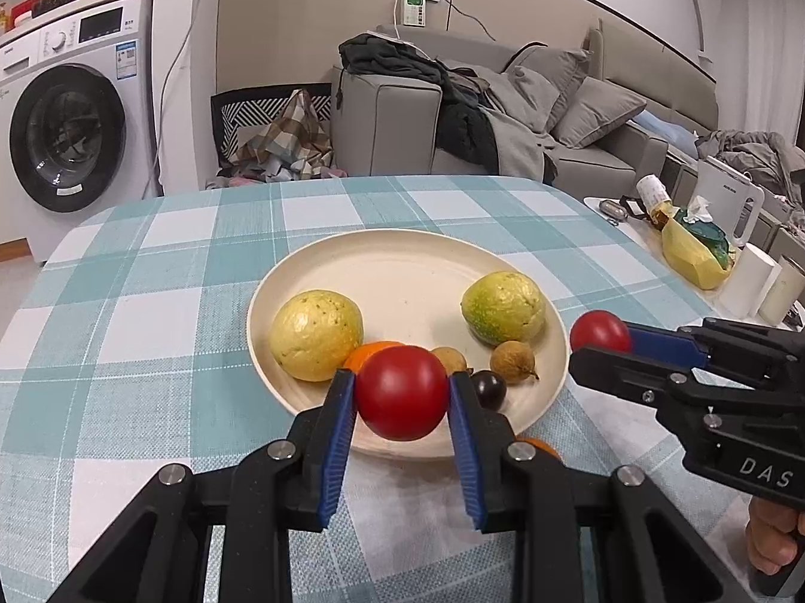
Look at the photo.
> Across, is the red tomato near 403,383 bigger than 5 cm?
No
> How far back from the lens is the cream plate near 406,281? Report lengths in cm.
Around 32.5 cm.
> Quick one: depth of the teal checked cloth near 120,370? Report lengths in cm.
About 21.8 cm.
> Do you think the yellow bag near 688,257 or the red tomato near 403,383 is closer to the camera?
The red tomato sits closer.
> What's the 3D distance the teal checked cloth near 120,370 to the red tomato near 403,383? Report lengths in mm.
approx 253 mm
